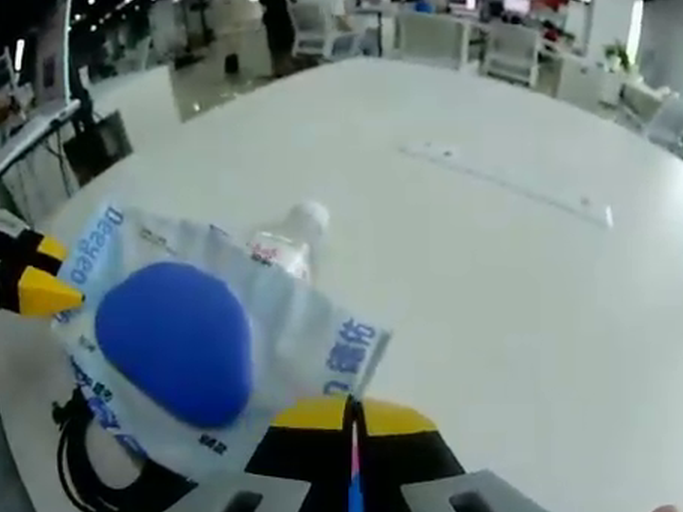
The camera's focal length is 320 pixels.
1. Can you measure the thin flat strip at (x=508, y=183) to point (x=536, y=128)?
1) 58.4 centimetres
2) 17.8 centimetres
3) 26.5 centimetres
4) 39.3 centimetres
3
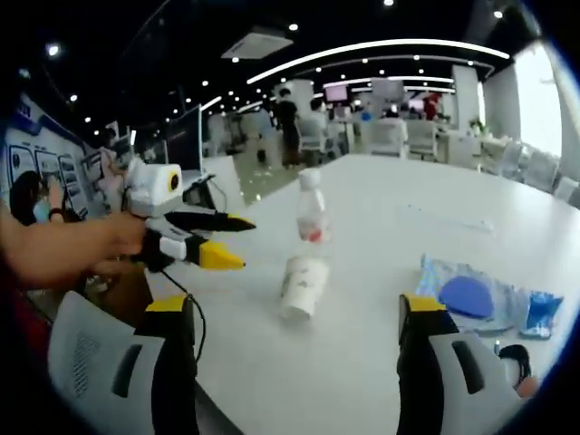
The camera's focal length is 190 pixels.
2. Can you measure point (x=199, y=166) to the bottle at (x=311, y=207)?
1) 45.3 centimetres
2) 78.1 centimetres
1
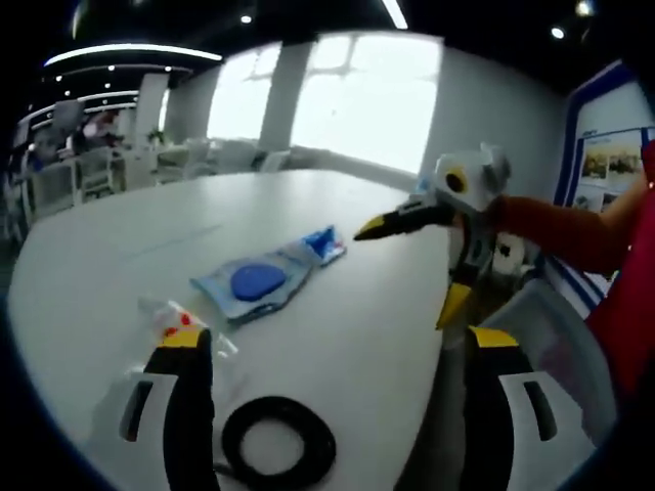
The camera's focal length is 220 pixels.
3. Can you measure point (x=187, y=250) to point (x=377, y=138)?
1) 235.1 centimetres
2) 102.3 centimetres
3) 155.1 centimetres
1
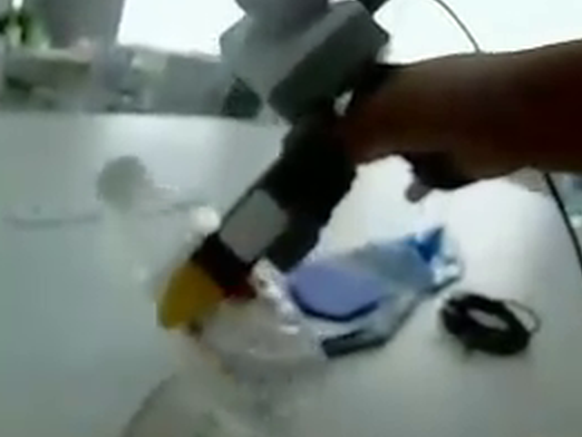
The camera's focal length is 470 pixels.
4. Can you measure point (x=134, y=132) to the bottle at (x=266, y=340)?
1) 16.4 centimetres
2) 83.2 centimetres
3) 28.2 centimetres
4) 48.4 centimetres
2
